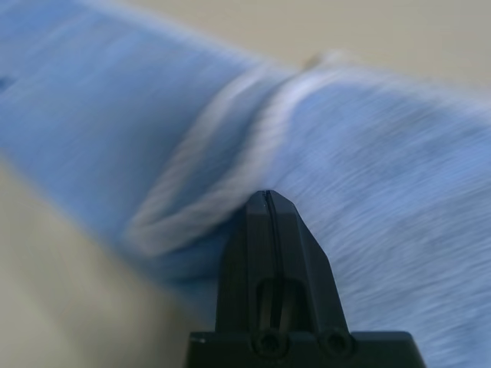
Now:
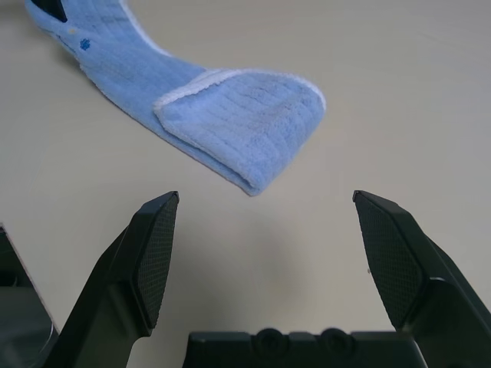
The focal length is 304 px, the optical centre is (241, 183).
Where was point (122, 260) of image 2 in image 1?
on the gripper
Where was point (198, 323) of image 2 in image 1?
out of view
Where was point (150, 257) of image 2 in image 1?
on the gripper
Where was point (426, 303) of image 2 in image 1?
on the gripper
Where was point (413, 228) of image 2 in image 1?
on the gripper
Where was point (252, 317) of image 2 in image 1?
out of view
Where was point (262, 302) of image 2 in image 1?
out of view
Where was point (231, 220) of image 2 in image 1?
out of view
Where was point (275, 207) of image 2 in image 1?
out of view
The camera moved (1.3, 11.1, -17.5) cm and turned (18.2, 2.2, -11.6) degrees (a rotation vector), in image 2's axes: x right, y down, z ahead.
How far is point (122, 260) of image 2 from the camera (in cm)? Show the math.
Match in image 1: it moves with the camera, so can't triangulate
Depth by eye ~ 8.4 cm
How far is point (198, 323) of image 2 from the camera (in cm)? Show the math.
Match in image 1: out of view, so can't triangulate
Depth by eye ~ 18.5 cm
